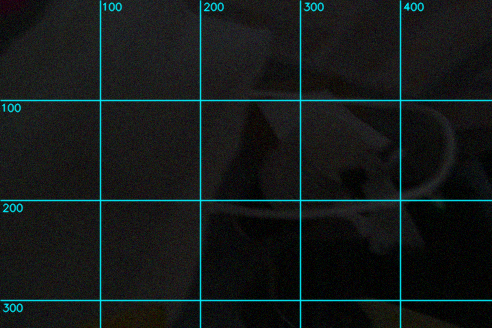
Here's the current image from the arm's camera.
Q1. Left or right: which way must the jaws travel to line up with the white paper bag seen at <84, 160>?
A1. left

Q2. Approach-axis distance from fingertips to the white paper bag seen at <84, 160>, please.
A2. approx. 12.4 in

